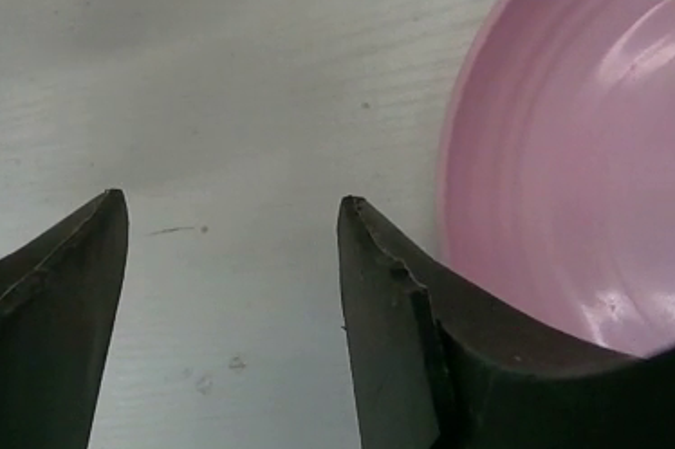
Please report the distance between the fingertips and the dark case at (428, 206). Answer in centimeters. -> dark case not found
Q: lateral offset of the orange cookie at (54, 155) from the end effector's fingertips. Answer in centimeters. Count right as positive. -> can't see any orange cookie
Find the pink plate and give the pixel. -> (657, 143)
